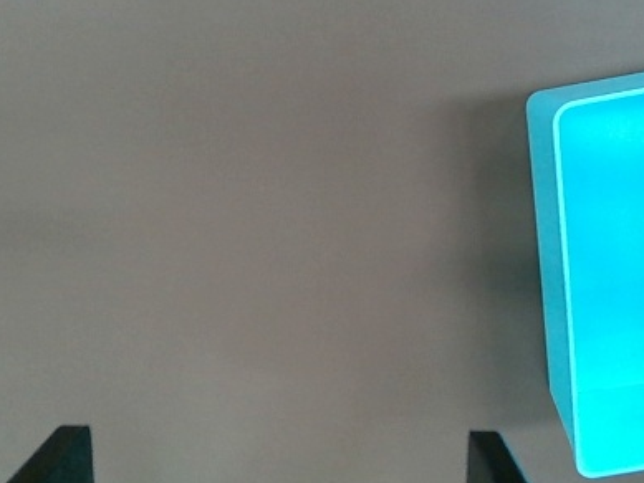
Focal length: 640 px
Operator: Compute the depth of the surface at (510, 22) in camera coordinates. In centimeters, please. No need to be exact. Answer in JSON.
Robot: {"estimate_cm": 50}
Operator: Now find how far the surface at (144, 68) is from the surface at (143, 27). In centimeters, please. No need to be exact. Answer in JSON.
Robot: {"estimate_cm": 3}
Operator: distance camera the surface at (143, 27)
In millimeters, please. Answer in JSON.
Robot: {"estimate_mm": 511}
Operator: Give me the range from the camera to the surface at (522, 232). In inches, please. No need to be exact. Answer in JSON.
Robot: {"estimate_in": 22}
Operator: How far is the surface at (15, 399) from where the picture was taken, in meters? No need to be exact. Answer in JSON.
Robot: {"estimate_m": 0.65}
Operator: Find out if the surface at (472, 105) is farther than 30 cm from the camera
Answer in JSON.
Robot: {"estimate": true}
